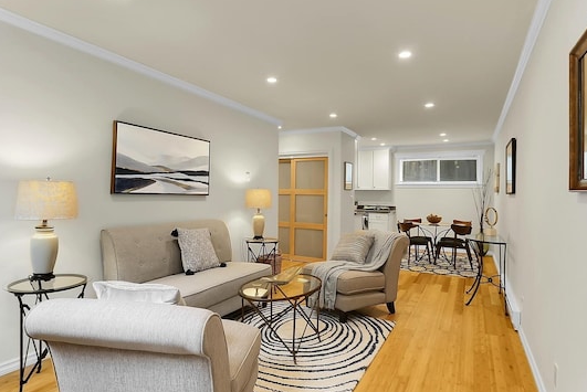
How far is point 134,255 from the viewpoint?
309cm

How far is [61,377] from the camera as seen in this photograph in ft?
4.98

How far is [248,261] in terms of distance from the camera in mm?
5182

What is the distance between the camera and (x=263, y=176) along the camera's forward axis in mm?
5551

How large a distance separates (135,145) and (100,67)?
72cm

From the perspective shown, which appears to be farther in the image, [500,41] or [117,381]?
[500,41]

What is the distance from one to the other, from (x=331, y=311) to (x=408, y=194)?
5684 mm

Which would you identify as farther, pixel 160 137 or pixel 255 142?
pixel 255 142

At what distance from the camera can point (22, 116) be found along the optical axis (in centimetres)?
258

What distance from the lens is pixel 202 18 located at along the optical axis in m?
2.59

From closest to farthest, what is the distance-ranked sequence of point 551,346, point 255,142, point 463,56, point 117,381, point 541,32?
point 117,381 → point 551,346 → point 541,32 → point 463,56 → point 255,142

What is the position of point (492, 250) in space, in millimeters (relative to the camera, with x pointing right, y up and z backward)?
(4106, -1134, -7685)

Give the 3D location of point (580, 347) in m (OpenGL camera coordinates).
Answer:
(1.23, -0.65, -1.60)

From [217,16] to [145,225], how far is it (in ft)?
6.61

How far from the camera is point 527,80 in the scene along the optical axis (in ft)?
10.6

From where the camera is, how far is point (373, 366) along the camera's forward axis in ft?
8.86

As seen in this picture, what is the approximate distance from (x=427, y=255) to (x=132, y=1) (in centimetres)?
704

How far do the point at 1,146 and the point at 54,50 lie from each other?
34.5 inches

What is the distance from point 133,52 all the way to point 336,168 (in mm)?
4054

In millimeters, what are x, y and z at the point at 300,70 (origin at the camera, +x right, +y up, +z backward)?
(59, 1234, -3629)

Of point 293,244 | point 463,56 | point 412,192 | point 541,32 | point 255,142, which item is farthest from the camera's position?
point 412,192

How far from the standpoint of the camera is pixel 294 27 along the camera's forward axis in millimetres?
2724

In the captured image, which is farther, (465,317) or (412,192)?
(412,192)
